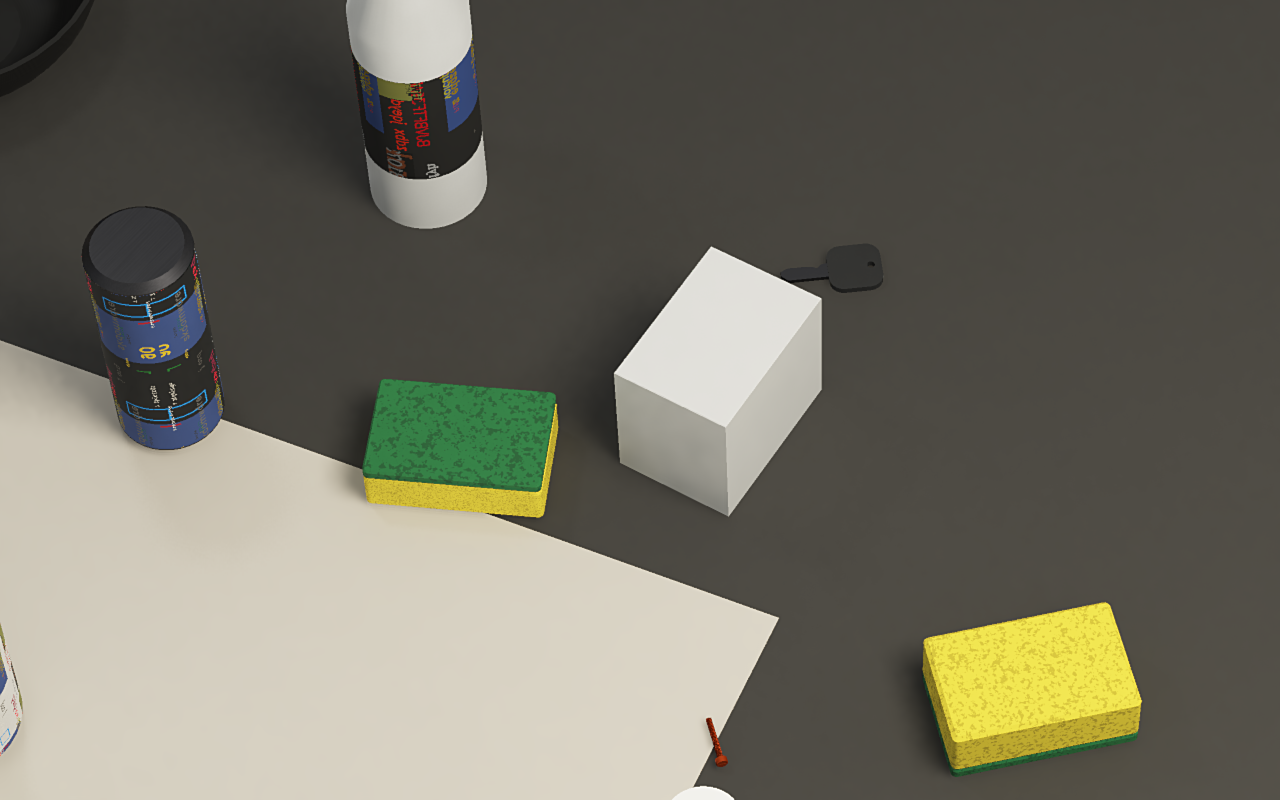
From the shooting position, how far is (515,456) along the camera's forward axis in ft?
6.811

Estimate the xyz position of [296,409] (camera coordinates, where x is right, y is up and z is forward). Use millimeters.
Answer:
(-170, -5, 2133)

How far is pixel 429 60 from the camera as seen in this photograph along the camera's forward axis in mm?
2092

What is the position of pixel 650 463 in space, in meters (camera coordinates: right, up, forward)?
(0.005, -0.031, 2.090)

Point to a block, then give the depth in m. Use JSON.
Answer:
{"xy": [719, 380], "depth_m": 2.041}

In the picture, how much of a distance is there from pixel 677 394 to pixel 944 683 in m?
0.188

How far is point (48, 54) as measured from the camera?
220.9 cm

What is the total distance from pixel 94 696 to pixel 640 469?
0.937 feet

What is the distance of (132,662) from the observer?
2049 mm

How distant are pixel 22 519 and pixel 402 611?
196mm

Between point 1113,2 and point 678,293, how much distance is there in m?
0.341

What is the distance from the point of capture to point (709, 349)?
2.052m

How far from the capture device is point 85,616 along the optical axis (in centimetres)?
206.5

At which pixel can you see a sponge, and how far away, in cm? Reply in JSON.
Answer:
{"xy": [460, 447], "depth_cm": 208.0}

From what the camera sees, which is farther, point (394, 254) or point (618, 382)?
point (394, 254)

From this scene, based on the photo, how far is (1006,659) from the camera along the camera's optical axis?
1.993m

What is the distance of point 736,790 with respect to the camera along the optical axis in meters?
1.997
